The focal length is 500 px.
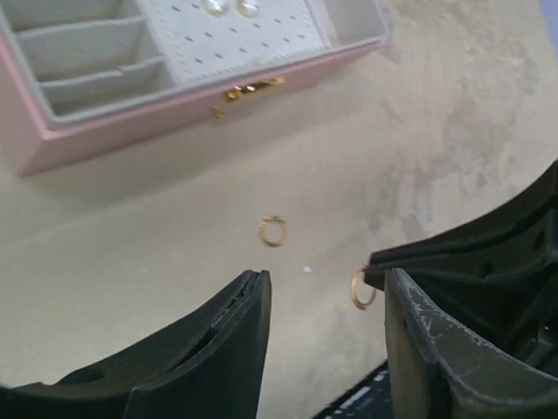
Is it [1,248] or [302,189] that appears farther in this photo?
[302,189]

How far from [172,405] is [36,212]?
24.3 centimetres

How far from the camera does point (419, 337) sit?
8.9 centimetres

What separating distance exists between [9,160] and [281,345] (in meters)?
0.198

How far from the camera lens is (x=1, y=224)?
27.5cm

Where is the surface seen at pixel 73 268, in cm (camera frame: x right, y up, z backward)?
(-11.0, -3.2, -29.0)

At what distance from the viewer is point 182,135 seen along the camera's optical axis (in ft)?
1.098

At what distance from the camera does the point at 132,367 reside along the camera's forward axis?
0.080 metres

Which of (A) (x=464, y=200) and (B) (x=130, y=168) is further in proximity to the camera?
(A) (x=464, y=200)

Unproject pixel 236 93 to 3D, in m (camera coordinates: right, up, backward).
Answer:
(-0.022, 0.063, -0.275)

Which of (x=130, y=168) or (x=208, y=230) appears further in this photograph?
(x=208, y=230)

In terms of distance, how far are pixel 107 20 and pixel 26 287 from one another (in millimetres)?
142

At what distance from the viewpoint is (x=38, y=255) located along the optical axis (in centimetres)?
28.2

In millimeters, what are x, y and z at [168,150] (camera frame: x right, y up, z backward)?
(-68, 38, -328)

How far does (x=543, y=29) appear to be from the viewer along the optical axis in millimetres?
645

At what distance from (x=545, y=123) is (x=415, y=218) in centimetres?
30.5

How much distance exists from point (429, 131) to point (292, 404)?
281 millimetres

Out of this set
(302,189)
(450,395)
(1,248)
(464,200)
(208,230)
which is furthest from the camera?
(464,200)

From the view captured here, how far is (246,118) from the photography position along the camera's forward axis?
0.363m

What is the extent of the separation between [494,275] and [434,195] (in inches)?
10.89

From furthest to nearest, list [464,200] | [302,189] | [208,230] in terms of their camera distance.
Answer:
[464,200] → [302,189] → [208,230]

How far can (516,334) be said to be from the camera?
213 mm

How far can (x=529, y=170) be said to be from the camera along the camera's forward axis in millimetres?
567
